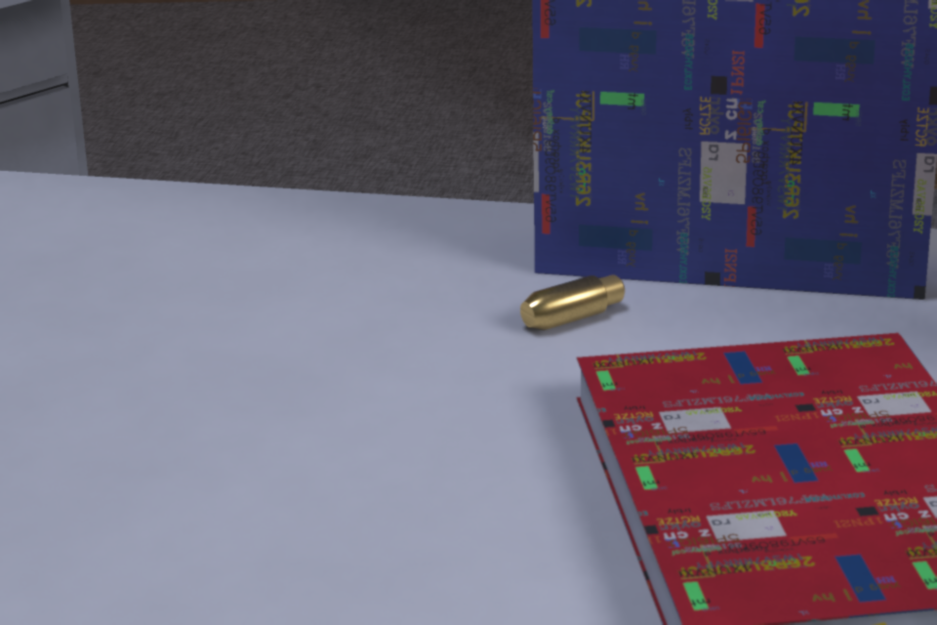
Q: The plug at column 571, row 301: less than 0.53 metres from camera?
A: Nope
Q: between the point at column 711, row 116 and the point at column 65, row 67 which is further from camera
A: The point at column 65, row 67
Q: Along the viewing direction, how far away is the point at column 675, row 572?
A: 0.744 metres
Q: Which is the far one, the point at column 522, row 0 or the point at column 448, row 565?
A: The point at column 522, row 0
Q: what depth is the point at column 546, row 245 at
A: 1.029 metres
